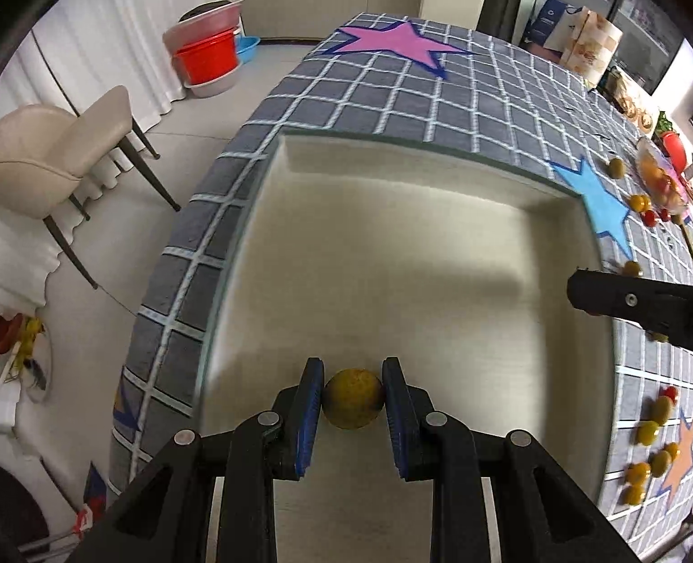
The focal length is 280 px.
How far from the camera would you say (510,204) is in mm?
169

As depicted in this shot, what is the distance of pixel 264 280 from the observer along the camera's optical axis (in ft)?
0.483

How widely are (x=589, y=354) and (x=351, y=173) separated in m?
0.190

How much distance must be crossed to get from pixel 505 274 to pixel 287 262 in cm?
12.8

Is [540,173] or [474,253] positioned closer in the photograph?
[474,253]

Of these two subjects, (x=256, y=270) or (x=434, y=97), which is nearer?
(x=256, y=270)

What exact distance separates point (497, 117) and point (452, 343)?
23.3 centimetres

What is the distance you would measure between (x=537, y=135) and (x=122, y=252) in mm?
1170

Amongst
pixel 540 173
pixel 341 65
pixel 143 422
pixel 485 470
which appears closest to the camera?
pixel 485 470

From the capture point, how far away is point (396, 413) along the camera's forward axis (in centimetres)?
8.3

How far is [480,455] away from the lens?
0.063m

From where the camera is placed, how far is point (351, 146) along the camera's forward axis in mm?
156

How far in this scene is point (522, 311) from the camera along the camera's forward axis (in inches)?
5.54

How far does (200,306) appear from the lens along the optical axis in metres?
0.144

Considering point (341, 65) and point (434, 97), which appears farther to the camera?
point (341, 65)

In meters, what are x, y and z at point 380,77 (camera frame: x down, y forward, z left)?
(-0.213, 0.232, -0.033)

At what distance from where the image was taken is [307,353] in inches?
5.24

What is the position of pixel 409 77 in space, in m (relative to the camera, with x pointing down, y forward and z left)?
(-0.219, 0.234, -0.065)

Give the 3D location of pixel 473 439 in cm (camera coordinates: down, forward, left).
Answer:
(4.4, 6.4, -3.6)

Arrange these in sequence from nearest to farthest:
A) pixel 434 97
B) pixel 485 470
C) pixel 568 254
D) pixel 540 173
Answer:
pixel 485 470
pixel 568 254
pixel 540 173
pixel 434 97

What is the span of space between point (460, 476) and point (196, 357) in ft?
0.450

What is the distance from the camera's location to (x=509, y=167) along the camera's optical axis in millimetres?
145

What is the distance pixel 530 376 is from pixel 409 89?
26.5 cm
